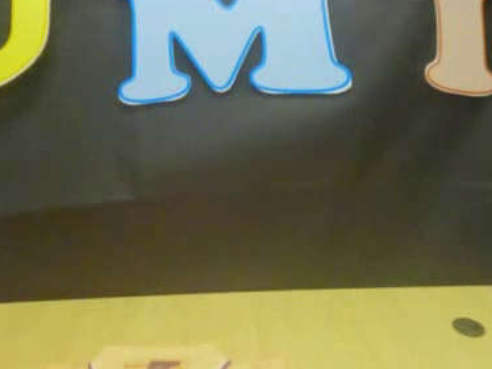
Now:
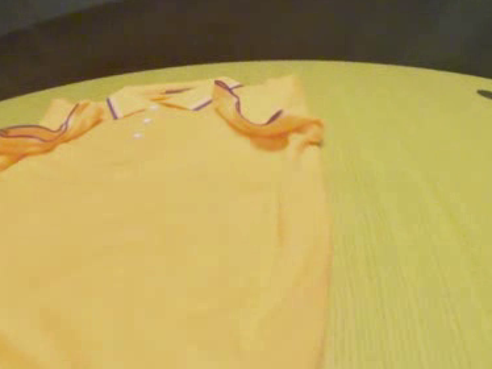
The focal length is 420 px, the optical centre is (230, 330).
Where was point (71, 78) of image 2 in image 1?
[35, 294]
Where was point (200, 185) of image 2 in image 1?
out of view
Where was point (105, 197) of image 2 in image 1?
out of view
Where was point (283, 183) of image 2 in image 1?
out of view
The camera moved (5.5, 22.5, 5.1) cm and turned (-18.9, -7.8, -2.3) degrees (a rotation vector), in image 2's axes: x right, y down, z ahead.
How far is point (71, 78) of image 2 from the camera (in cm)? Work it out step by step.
In image 1: (35, 294)
Lens distortion: too large to triangulate
Depth ≈ 62.7 cm
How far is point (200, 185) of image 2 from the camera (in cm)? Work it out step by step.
In image 1: out of view, so can't triangulate
Depth ≈ 29.6 cm
